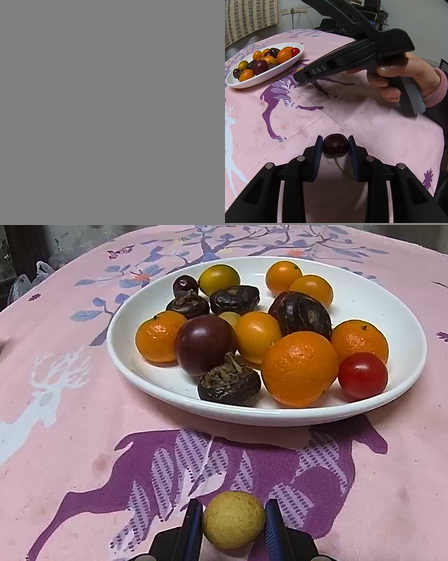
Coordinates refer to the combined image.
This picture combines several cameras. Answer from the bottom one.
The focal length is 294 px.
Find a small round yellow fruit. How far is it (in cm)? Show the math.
Location: (233, 520)
Edge pixels: (233, 490), (233, 550)
Span in the image = 550 - 490 = 60 px
Physical span: about 2.5 cm
Depth = focal length * physical span / span in the image = 294 * 2.5 / 60 = 12.2 cm
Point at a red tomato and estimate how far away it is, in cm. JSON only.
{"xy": [362, 375], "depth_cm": 15.3}
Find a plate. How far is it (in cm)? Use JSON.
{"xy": [399, 320], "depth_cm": 21.1}
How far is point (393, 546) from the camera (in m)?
0.121
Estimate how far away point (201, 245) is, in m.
0.425
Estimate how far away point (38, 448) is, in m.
0.180
